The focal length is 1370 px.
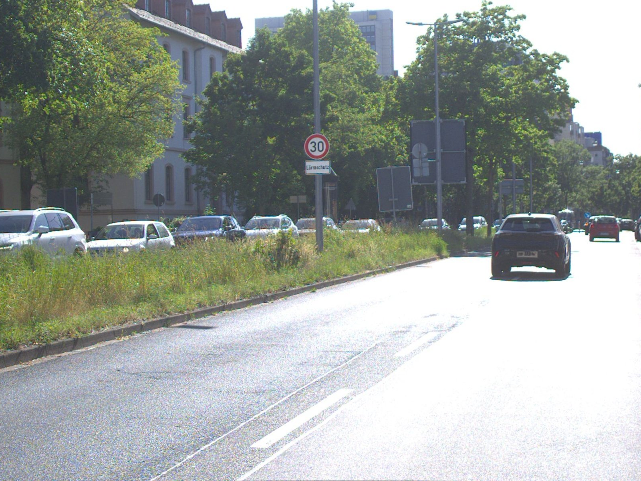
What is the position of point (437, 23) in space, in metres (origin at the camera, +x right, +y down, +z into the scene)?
(4.57, -8.45, 53.72)

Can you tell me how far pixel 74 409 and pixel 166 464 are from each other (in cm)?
269

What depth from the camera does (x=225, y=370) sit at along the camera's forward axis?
44.4 ft

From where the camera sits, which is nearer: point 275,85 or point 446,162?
point 446,162

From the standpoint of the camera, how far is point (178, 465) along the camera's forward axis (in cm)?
831

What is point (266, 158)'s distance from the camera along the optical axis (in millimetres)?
71086

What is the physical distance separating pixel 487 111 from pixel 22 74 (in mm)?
25689

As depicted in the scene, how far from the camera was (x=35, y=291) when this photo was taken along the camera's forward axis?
15449 millimetres

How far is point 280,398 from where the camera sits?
37.7 ft

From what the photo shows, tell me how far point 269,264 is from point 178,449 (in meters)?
16.4

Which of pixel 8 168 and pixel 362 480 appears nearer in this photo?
pixel 362 480

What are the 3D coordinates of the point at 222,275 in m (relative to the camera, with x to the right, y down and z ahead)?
(-1.61, 0.56, 22.53)

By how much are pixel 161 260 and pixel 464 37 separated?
45607 mm

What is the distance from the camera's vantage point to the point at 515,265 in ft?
108

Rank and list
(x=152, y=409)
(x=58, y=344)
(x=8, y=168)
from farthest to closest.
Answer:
(x=8, y=168)
(x=58, y=344)
(x=152, y=409)

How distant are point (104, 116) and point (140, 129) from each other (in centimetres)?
222

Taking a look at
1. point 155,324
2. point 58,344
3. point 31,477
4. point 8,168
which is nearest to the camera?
point 31,477

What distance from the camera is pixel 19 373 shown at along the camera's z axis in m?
13.3

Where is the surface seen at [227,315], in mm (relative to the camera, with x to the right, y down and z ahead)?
(-1378, 1108, 20417)

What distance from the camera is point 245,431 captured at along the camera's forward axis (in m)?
9.61

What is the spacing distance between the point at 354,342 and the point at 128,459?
7.86m

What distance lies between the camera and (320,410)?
10749 millimetres

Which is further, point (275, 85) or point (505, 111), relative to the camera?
point (275, 85)
